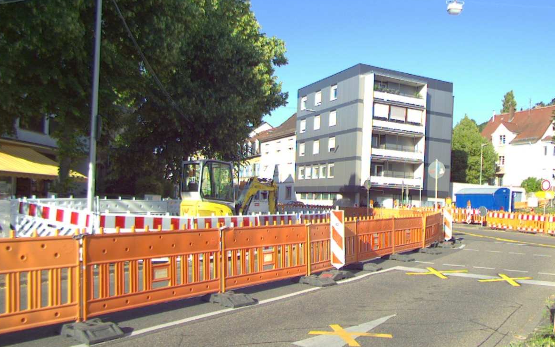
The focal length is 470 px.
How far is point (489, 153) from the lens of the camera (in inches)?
2552

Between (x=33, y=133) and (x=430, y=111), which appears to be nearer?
(x=33, y=133)

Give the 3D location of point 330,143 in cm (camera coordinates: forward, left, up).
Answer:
(5162, -588, 310)

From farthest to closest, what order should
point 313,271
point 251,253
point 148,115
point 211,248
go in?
point 148,115, point 313,271, point 251,253, point 211,248

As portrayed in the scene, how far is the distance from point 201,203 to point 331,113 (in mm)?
40938

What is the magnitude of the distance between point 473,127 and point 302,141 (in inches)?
1121

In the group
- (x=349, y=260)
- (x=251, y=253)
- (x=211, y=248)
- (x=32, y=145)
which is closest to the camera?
(x=211, y=248)

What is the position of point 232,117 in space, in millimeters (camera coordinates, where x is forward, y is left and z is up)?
(17001, 1607, 1895)

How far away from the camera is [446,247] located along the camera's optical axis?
551 inches

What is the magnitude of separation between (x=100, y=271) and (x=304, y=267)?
161 inches

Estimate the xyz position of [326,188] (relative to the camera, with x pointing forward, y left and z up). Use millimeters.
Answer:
(52088, -5526, -1655)

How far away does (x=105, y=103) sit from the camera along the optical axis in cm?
1445

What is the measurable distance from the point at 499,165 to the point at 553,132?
8348 mm

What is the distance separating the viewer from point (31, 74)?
1283 cm

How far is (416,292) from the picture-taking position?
24.4 feet

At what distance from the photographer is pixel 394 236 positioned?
40.6 feet

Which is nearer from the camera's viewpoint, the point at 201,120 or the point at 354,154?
the point at 201,120

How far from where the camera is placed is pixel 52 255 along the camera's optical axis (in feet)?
16.7

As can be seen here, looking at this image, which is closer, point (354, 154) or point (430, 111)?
point (354, 154)

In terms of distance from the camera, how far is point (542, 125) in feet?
213

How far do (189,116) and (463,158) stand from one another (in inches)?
2194

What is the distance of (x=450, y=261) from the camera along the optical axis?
11.0 meters

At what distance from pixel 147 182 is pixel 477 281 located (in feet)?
84.1
